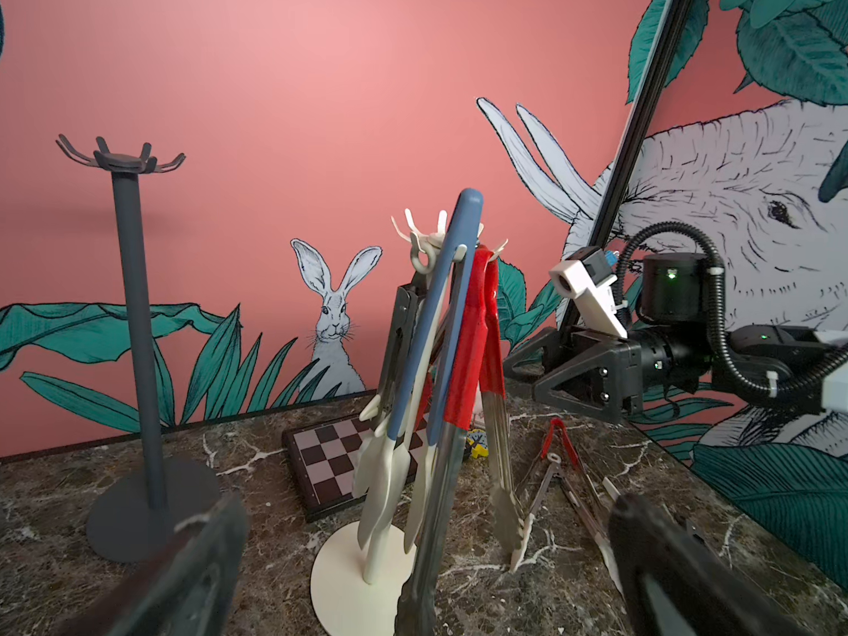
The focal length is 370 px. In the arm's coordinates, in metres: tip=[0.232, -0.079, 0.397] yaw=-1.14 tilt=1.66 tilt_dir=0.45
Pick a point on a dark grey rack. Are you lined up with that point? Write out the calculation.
Dark grey rack: pixel (139, 321)
Where the gripper would land if lowered straight down: below the picture
Gap right in the picture: about -0.267 m
Gap up in the picture: about 0.269 m
Picture right, in the arm's axes = (cos(yaw), sin(yaw)) = (cos(-1.14), sin(-1.14)) = (0.418, -0.909)
Picture up, in the arm's axes = (-sin(yaw), cos(yaw)) = (0.909, 0.418)
Move = gap right * picture right + gap up * picture up = -0.267 * (0.418, -0.909) + 0.269 * (0.909, 0.418) = (0.133, 0.355) m
New position = tip + move = (0.232, -0.079) + (0.133, 0.355) = (0.365, 0.276) m
Distance to move = sqrt(0.133^2 + 0.355^2) = 0.379 m
Lined up (within 0.02 m)? 0.379 >= 0.02, so no
